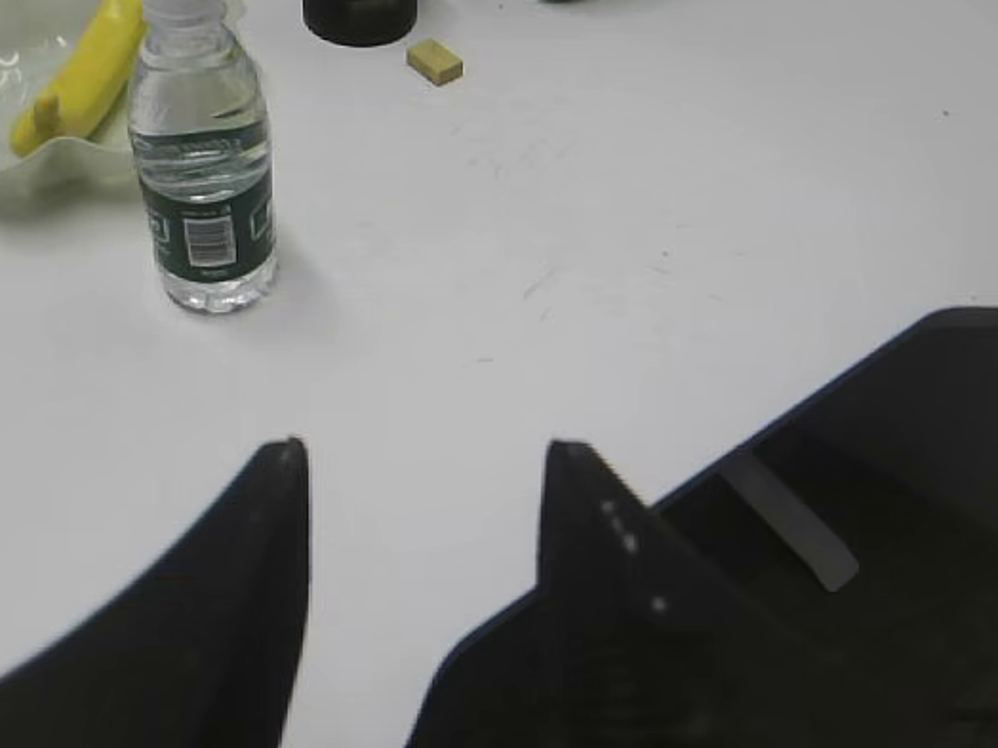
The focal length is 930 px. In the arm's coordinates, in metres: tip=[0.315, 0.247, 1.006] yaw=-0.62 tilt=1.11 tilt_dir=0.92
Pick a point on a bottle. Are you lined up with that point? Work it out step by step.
Bottle: at (197, 141)
Spot straight below the gripper: below the image
Offset right in the image ≈ -0.078 m
Offset up in the image ≈ 0.230 m
Image right, in the arm's axes = (cos(yaw), sin(yaw)) = (cos(-0.62), sin(-0.62)) = (0.814, -0.581)
Image up, in the arm's axes = (-sin(yaw), cos(yaw)) = (0.581, 0.814)
Move = offset right × image right + offset up × image up = -0.078 × (0.814, -0.581) + 0.230 × (0.581, 0.814) = (0.070, 0.233) m
New position = tip + move = (0.315, 0.247) + (0.070, 0.233) = (0.385, 0.480) m
Distance to move = √(0.070² + 0.233²) = 0.243 m
Lined up (within 0.02 m)? 0.243 ≥ 0.02, so no
